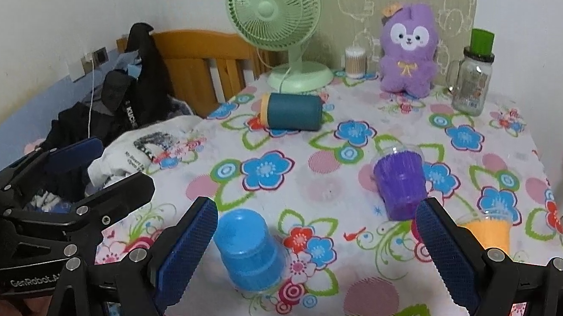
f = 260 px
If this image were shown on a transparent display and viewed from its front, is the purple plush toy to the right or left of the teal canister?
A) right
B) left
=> A
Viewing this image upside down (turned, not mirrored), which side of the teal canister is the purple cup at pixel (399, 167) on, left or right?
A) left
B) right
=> A
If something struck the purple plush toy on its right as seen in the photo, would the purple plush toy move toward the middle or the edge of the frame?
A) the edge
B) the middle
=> B
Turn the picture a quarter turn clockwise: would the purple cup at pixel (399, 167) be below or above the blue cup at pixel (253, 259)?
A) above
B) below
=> B
